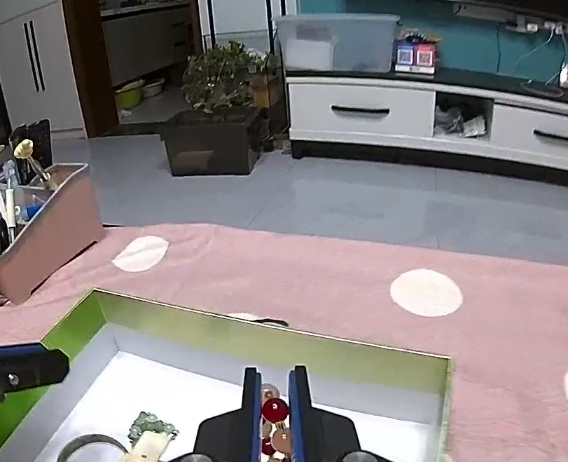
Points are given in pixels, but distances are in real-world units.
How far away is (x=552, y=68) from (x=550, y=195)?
610 millimetres

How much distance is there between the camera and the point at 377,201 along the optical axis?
1533 mm

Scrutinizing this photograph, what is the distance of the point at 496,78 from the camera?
162.7 cm

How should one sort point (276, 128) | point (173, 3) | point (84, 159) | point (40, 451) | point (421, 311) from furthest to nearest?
point (173, 3) → point (84, 159) → point (276, 128) → point (421, 311) → point (40, 451)

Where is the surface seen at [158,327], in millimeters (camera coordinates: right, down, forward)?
(-96, 73, 315)

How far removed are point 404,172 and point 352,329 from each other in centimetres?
146.8

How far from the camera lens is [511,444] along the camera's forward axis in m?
0.251

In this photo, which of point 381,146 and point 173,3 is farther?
point 173,3

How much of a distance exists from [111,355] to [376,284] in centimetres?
26.2

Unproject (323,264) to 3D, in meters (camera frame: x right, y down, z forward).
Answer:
(0.042, 0.035, 0.455)

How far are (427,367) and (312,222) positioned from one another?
1197 mm

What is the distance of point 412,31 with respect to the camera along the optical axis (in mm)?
1707

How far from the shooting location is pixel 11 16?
2.208 metres

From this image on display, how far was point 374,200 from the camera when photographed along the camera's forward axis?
1545mm

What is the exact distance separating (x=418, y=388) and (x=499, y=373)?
4.14 inches

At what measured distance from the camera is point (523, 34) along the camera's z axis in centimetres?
156.3

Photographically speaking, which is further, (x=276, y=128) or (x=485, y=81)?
(x=276, y=128)

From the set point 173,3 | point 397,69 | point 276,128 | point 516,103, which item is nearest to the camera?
point 516,103

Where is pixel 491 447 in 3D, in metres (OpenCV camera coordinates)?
(0.149, 0.150, 0.252)

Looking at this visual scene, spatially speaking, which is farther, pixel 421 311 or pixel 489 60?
pixel 489 60

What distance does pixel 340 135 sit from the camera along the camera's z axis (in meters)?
1.765

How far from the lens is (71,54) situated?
2.258m

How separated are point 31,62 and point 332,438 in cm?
306.1
